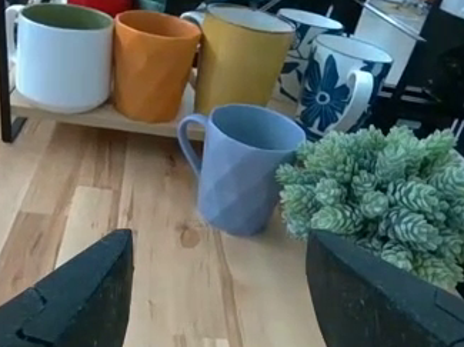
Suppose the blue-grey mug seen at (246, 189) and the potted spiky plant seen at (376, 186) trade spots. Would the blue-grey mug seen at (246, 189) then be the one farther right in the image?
yes
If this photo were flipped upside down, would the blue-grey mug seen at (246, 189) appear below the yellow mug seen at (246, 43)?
no
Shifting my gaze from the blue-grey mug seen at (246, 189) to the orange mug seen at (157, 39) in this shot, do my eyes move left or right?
left
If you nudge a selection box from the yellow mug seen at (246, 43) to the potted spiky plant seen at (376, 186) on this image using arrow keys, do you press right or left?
right
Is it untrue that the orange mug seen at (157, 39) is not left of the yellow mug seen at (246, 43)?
yes
